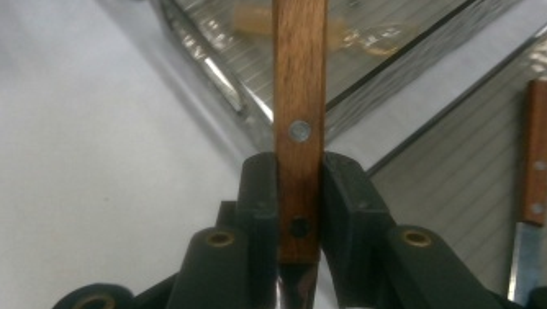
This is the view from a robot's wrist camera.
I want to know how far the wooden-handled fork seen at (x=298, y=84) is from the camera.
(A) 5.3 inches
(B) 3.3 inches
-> B
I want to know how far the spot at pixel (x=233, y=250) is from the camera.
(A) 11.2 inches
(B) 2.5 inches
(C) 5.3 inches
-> B
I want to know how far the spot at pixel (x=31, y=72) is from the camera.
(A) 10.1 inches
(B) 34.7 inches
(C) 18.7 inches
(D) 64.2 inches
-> A
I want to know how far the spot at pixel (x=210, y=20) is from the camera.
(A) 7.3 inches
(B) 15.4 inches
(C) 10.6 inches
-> C
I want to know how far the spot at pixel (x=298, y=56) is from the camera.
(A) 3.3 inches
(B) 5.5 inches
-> A
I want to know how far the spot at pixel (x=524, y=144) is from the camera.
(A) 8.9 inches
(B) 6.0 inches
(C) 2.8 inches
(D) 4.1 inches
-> A
